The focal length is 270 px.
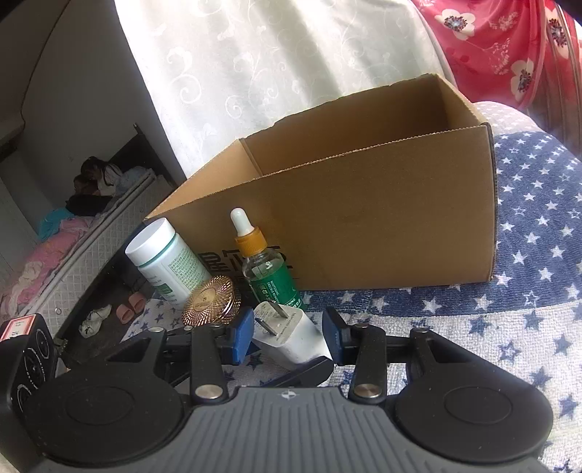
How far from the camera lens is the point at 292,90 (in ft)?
2.654

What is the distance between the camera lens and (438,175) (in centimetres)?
11.8

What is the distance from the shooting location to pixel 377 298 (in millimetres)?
186

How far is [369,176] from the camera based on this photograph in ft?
0.440

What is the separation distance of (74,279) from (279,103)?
160.4cm

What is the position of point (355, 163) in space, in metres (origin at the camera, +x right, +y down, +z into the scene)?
(0.034, -0.043, 0.132)

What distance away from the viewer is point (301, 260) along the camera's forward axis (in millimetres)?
203

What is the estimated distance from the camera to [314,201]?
0.159m

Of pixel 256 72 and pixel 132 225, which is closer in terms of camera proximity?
pixel 256 72

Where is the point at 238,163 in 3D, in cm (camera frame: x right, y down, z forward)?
(-7.3, -12.4, 38.1)

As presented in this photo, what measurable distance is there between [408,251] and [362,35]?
1.023 meters

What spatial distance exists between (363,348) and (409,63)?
1.112 m

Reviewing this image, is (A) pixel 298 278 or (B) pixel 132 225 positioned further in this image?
(B) pixel 132 225

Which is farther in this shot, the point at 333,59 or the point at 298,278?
the point at 333,59

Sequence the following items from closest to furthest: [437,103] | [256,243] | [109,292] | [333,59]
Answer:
[256,243] < [437,103] < [333,59] < [109,292]

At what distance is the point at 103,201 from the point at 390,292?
249.6 centimetres

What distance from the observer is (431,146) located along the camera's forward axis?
0.358 feet

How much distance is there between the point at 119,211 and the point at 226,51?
160.7 centimetres

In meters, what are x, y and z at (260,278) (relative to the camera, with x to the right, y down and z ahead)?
(-0.019, 0.021, 0.187)

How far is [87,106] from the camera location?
180.1 cm

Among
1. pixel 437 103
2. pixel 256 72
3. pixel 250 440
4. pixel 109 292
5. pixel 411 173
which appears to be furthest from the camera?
pixel 109 292

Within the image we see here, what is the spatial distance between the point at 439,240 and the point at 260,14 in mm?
966

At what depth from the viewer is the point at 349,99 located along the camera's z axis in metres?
0.288
